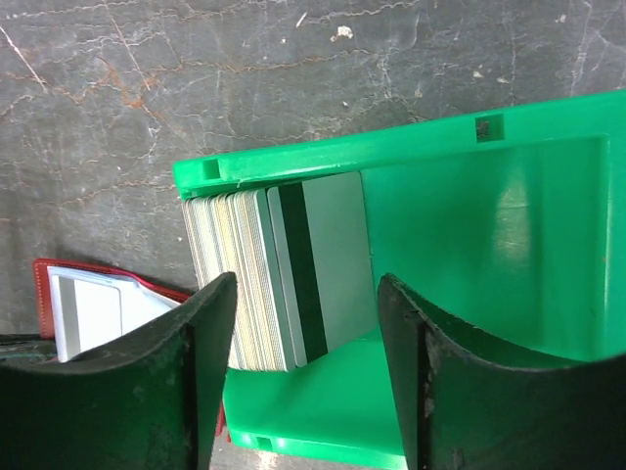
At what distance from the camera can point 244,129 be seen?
213 millimetres

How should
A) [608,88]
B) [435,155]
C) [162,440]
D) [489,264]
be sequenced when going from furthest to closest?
[489,264] → [608,88] → [435,155] → [162,440]

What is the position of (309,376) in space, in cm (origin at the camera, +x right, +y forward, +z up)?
(-0.1, 18.5, -6.8)

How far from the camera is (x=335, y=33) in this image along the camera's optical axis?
18.3 centimetres

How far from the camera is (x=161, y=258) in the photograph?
0.848 feet

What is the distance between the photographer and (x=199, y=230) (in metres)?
0.160

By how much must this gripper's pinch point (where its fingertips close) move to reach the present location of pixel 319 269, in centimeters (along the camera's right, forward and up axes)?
(0.6, 1.9, 0.3)

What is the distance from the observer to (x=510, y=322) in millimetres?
186

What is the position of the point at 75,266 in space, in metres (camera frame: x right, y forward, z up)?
(-0.173, 0.280, -0.022)

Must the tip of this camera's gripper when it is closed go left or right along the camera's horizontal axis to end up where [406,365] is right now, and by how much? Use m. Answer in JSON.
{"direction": "right", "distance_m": 0.028}

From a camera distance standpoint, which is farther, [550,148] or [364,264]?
[364,264]

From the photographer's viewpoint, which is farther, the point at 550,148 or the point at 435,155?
the point at 550,148

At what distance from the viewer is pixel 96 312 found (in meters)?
0.276

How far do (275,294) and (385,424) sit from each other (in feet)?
0.218

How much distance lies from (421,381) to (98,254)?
0.865ft

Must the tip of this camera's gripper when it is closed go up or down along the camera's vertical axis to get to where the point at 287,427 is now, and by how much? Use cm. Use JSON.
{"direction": "down", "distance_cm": 6.2}

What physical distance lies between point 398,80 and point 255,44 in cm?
7.7

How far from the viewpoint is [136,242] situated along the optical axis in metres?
0.263

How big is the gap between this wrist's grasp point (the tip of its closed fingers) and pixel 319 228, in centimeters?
2.8

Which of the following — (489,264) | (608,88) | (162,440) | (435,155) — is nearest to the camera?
(162,440)

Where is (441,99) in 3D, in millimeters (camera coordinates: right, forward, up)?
(59, 174, 62)

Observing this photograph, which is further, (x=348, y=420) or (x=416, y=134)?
(x=348, y=420)

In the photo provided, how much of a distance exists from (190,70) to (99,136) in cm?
8.5

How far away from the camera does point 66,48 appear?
0.799 ft

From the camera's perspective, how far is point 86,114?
251mm

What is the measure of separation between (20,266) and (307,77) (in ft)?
0.960

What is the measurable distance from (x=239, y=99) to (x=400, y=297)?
0.486 ft
